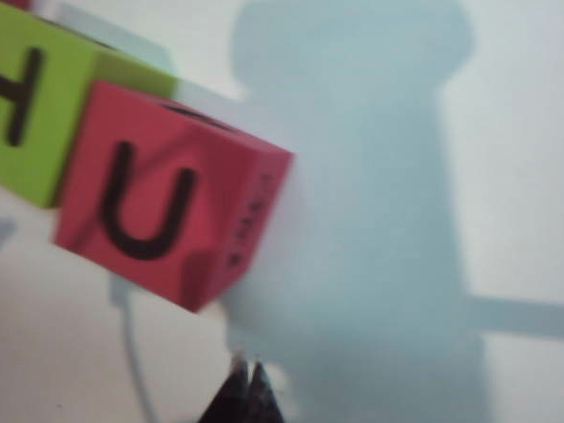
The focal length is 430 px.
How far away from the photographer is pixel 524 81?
140mm

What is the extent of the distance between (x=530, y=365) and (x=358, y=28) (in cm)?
13.1

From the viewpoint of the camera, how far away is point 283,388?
0.171 metres

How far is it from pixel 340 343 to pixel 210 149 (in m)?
0.092

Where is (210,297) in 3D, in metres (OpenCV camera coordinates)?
(-0.021, 0.025, 0.126)

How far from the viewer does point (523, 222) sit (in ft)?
0.475

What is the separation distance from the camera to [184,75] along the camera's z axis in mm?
166

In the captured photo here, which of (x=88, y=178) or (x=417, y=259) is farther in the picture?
(x=417, y=259)

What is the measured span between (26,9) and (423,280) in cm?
19.0

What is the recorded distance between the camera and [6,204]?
192 mm

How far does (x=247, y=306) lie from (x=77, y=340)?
0.080 meters

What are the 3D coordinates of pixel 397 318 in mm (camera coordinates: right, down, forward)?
(42, 39, 158)

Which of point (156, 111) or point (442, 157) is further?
point (442, 157)

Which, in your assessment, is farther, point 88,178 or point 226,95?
point 226,95

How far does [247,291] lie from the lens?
170 mm

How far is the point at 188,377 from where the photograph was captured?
18.1 centimetres

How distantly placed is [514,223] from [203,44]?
0.128 metres

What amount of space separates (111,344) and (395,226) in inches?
5.05

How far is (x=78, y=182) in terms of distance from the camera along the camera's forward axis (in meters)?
0.124

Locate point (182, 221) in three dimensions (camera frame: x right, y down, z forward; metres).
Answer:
(-0.027, 0.003, 0.118)

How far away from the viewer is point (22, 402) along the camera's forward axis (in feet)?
0.663

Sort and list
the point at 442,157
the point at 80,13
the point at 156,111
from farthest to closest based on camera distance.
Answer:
the point at 80,13 → the point at 442,157 → the point at 156,111

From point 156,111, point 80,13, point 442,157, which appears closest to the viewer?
point 156,111
